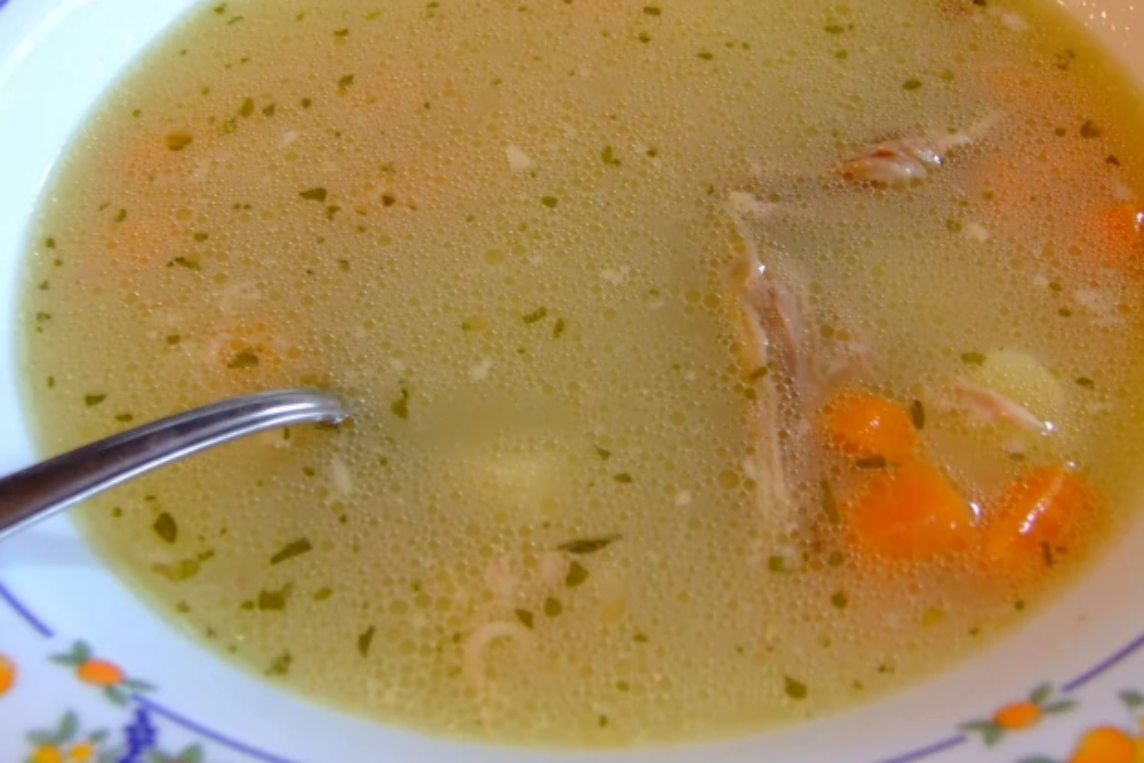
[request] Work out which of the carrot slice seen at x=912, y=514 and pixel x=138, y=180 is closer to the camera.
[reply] The carrot slice seen at x=912, y=514 is in front.
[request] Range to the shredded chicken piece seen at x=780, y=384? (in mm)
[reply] Maybe 230 mm.
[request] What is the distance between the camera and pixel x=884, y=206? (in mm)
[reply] 250 mm.
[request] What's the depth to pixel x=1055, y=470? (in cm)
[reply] About 22.0 cm.
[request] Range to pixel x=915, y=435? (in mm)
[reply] Roughly 224 mm.
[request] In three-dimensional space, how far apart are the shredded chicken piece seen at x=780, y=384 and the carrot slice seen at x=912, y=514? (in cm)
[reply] Just about 2.7 cm.
